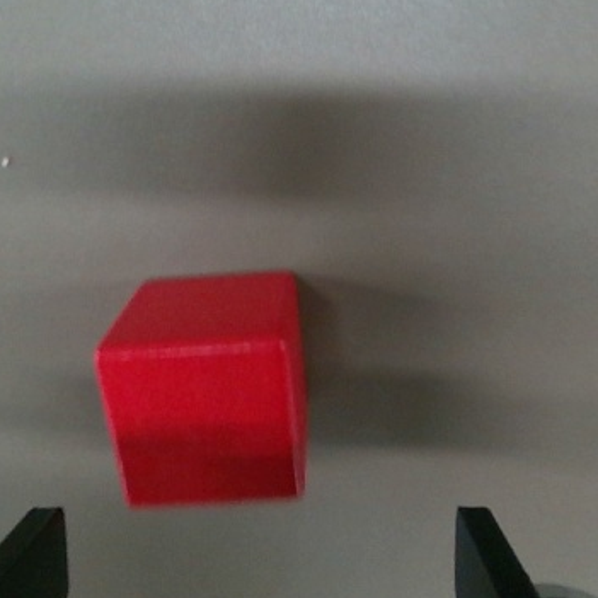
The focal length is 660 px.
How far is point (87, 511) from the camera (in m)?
0.240
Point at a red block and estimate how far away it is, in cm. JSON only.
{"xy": [201, 380], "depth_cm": 16.7}
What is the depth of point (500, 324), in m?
0.211
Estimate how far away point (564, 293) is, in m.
0.207
